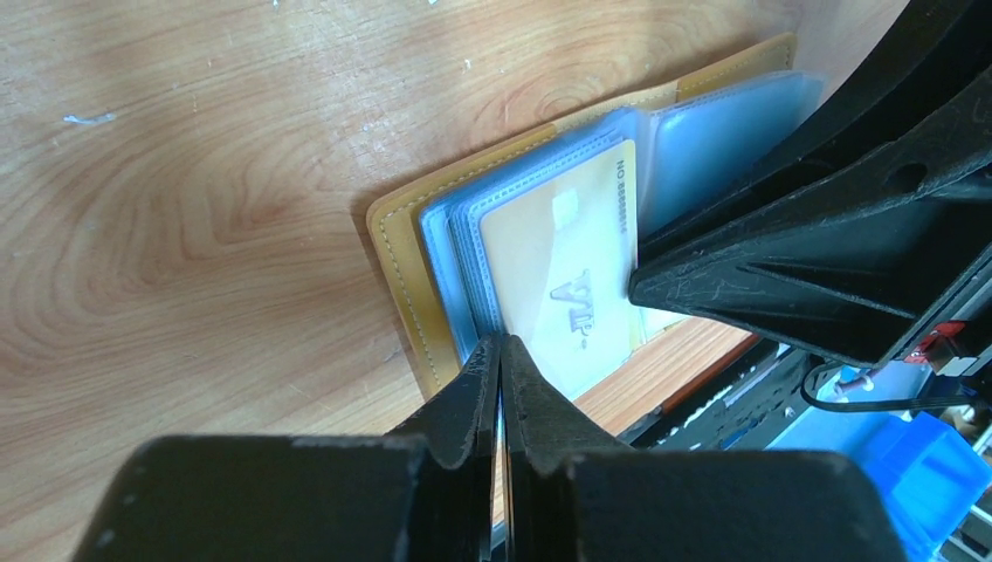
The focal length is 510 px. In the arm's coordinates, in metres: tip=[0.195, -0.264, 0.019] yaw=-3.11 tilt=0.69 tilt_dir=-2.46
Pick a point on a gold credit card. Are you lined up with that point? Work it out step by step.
Gold credit card: pixel (559, 237)
Spot straight below the gripper: (476, 324)
Gap right in the image ≈ 0.020 m
Gap up in the image ≈ 0.030 m
Image right, in the arm's axes = (cos(yaw), sin(yaw)) = (cos(-3.11), sin(-3.11)) = (-1.000, -0.032)
Image up, in the arm's axes = (-sin(yaw), cos(yaw)) = (0.032, -1.000)
Move = gap right × image right + gap up × image up = 0.020 × (-1.000, -0.032) + 0.030 × (0.032, -1.000) = (-0.019, -0.031) m
New position = tip + move = (0.195, -0.264) + (-0.019, -0.031) = (0.176, -0.295) m
Length of the move = √((-0.019)² + (-0.031)²) = 0.036 m
Lined up (within 0.02 m)? 0.036 ≥ 0.02, so no
